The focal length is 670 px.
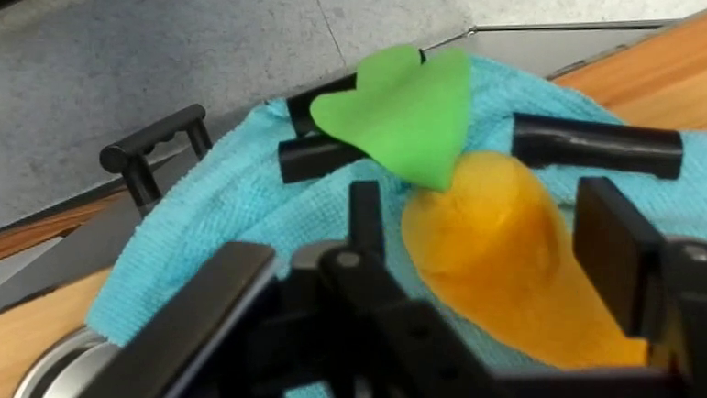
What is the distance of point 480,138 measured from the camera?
203 millimetres

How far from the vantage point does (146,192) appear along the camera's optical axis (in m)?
0.382

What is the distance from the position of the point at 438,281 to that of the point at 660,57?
0.343 feet

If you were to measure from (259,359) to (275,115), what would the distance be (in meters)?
0.122

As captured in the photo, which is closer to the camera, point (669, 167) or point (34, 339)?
point (669, 167)

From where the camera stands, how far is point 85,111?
0.782 m

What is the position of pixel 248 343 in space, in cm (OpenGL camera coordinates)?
(-1.7, -2.3, -11.2)

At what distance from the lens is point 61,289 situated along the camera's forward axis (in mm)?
226

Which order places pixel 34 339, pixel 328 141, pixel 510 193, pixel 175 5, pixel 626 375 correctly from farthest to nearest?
1. pixel 175 5
2. pixel 34 339
3. pixel 328 141
4. pixel 510 193
5. pixel 626 375

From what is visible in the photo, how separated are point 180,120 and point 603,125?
1.192 feet

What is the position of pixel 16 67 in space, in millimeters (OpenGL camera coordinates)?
(-383, 151, -769)

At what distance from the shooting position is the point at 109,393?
0.291 ft

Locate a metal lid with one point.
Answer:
[67,382]

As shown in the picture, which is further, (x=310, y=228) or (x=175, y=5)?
(x=175, y=5)

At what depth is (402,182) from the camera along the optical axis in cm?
19.7

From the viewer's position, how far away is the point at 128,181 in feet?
1.240

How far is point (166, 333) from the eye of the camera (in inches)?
3.98

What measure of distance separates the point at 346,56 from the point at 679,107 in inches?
22.93
